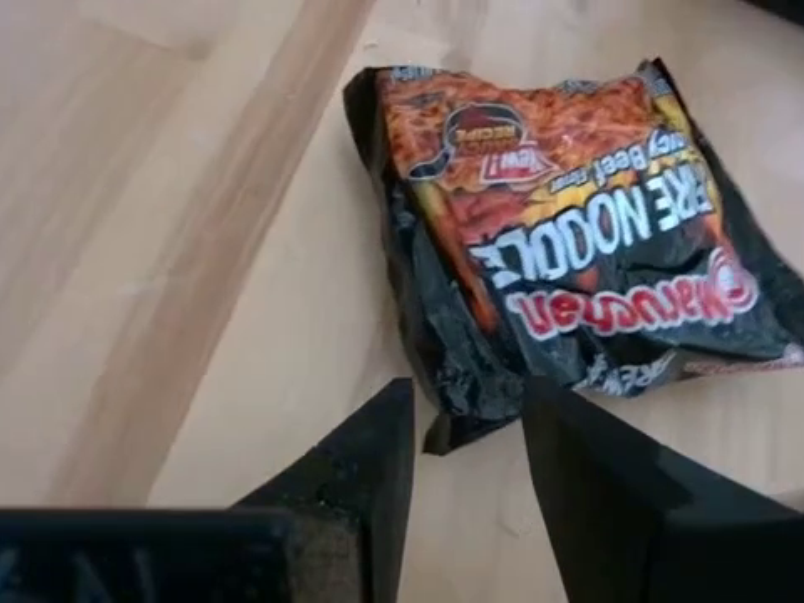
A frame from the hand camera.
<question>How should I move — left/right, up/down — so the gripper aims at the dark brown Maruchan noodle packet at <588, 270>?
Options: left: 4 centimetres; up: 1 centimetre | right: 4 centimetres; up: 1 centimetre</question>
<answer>right: 4 centimetres; up: 1 centimetre</answer>
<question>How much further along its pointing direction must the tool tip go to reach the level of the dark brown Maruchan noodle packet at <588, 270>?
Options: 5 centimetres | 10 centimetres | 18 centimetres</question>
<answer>5 centimetres</answer>
